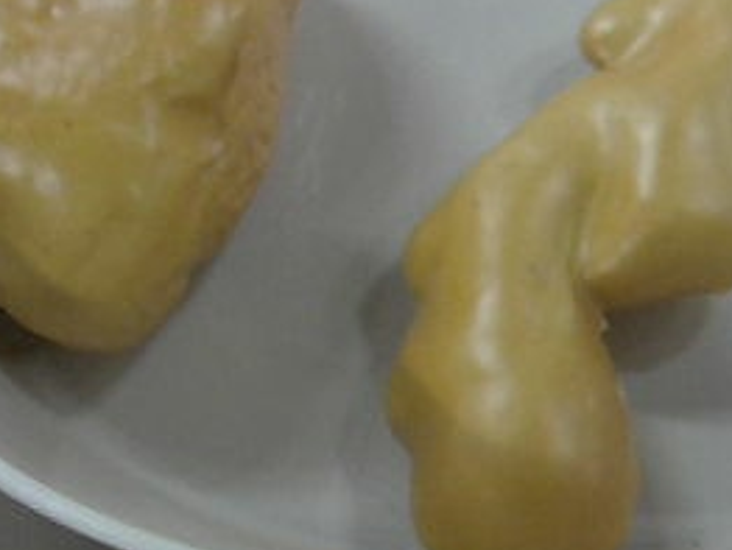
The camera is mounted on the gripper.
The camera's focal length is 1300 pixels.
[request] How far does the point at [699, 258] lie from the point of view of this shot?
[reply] 200 mm.
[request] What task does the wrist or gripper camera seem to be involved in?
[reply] Possibly picking items from a dish
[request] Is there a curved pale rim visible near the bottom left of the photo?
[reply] Yes, there is.
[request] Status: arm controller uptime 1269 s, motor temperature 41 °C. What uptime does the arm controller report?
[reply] The arm controller reports an uptime of 1269 s.
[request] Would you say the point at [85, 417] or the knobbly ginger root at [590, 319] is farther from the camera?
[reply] The point at [85, 417].
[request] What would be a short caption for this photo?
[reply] Lumpy yellow-tan items on a pale dish
